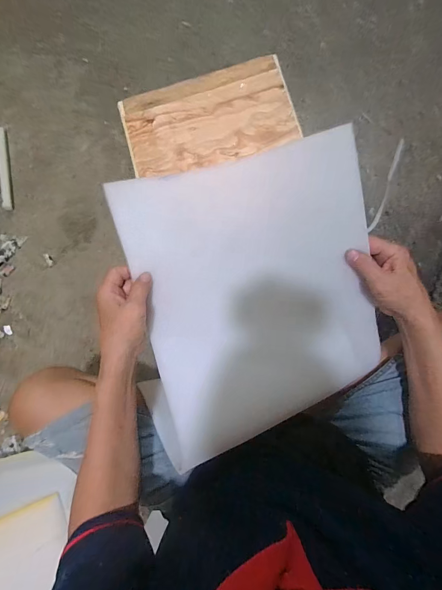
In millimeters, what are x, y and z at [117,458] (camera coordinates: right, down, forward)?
(-127, 202, 324)

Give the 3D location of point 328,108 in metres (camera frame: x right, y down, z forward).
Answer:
(0.314, -0.537, 0.862)

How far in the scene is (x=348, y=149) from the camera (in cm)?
38.0

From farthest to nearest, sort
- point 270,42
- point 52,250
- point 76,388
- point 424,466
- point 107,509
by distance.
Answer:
1. point 270,42
2. point 52,250
3. point 76,388
4. point 424,466
5. point 107,509

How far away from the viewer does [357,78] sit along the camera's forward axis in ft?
2.905

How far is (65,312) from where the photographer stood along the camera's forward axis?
0.794m

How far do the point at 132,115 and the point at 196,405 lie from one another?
524mm

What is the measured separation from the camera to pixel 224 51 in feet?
3.071

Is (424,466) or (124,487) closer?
(124,487)

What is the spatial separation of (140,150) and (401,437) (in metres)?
0.635

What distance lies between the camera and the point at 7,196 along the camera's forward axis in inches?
33.01

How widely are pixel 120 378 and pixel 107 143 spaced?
31.70 inches

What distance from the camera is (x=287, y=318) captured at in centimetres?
44.1

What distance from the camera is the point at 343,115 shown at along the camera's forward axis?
2.796 ft

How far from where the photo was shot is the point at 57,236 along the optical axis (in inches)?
32.56

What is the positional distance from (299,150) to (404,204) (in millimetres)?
572

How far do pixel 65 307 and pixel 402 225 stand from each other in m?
0.983

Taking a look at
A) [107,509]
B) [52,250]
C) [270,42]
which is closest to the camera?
[107,509]

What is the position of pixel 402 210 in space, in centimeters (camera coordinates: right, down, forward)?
(50.4, -23.0, 81.0)

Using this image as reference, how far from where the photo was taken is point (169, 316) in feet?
1.372

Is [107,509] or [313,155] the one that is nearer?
[107,509]

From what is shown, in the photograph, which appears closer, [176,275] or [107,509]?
[107,509]

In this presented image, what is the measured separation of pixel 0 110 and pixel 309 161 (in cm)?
102.0
